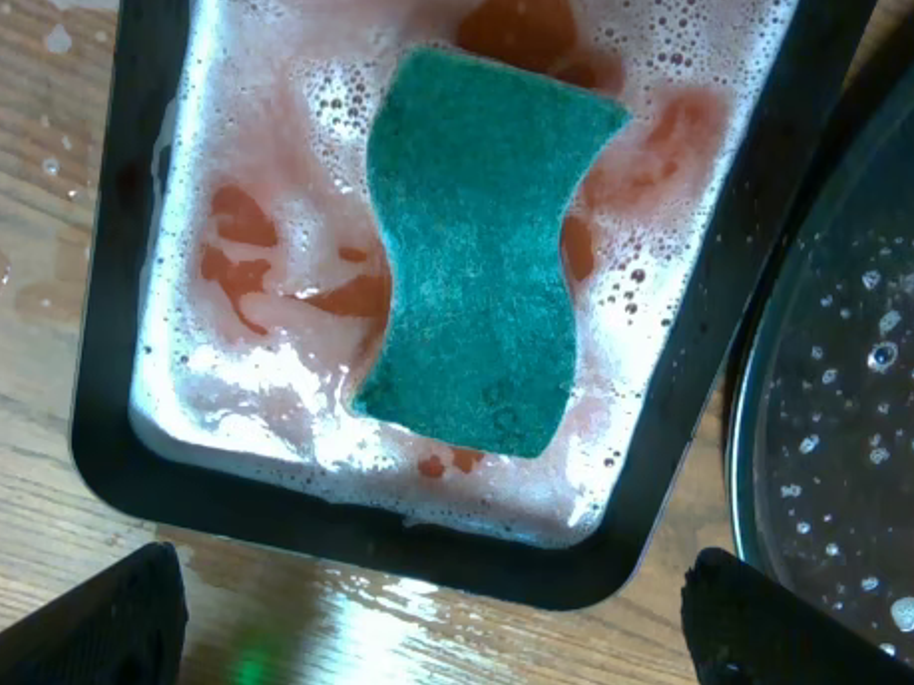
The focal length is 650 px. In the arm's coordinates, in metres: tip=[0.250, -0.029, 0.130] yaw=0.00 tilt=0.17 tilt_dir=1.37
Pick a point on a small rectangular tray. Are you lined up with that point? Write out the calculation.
Small rectangular tray: at (176, 492)
Where the gripper would land: (420, 366)
Error right in the picture ~ -0.083 m
Error up in the picture ~ -0.050 m
Picture right, in the arm's axes = (cos(yaw), sin(yaw)) = (cos(0.00), sin(0.00)) = (1.000, 0.000)
Picture up, in the arm's axes = (-sin(yaw), cos(yaw)) = (0.000, 1.000)
Move = error right * picture right + error up * picture up = -0.083 * (1.000, 0.000) + (-0.050) * (0.000, 1.000) = (-0.083, -0.050) m
Goal = tip + move = (0.250, -0.029) + (-0.083, -0.050) = (0.167, -0.079) m
Length of the move = sqrt((-0.083)**2 + (-0.050)**2) = 0.097 m
Lined up (within 0.02 m)? 0.097 >= 0.02, so no
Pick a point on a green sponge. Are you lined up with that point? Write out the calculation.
Green sponge: at (490, 138)
Where the gripper would land: (420, 366)
Error right in the picture ~ 0.020 m
Error up in the picture ~ 0.066 m
Picture right, in the arm's axes = (cos(yaw), sin(yaw)) = (cos(0.00), sin(0.00)) = (1.000, 0.000)
Picture up, in the arm's axes = (-sin(yaw), cos(yaw)) = (0.000, 1.000)
Move = error right * picture right + error up * picture up = 0.020 * (1.000, 0.000) + 0.066 * (0.000, 1.000) = (0.020, 0.066) m
Goal = tip + move = (0.250, -0.029) + (0.020, 0.066) = (0.270, 0.037) m
Length of the move = sqrt(0.020**2 + 0.066**2) = 0.069 m
Lined up (within 0.02 m)? 0.069 >= 0.02, so no
